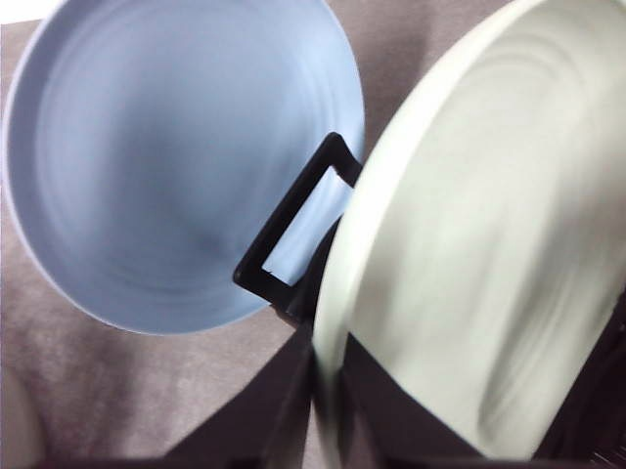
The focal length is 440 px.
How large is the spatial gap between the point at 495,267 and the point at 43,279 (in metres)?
0.39

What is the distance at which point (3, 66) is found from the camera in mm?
545

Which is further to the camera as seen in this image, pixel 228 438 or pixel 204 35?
pixel 204 35

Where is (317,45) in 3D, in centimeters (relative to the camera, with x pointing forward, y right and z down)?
(25.4, -0.2, -10.8)

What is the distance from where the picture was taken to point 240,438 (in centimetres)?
7.2

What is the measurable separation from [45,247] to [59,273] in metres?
0.01

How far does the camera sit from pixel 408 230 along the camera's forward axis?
13.1 cm

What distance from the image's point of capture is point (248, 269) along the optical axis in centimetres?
25.1

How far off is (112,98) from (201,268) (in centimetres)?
10.7

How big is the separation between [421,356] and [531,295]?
2.53 inches

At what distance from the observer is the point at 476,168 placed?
141 millimetres

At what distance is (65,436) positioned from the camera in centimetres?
33.2

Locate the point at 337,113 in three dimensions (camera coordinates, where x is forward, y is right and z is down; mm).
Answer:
(280, 10, -76)

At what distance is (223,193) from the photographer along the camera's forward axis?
0.880ft

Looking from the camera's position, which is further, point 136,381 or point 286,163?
point 136,381

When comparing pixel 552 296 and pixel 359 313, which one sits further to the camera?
pixel 552 296

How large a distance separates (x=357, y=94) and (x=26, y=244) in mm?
195

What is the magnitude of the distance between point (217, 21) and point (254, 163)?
0.268 feet

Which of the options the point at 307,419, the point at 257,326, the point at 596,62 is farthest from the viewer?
the point at 257,326

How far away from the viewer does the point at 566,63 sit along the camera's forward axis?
141mm

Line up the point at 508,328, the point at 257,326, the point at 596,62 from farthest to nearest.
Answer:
the point at 257,326 → the point at 508,328 → the point at 596,62

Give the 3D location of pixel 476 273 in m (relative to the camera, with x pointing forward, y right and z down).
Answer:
(0.158, 0.055, 0.014)

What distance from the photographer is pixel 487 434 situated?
7.20 inches
